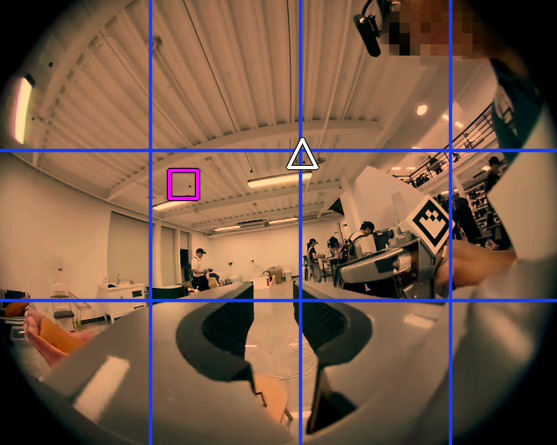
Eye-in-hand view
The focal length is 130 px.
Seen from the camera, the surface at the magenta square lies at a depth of 2.44m.
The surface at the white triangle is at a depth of 2.18m.
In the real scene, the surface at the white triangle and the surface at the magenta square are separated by 2.52m, point to point.
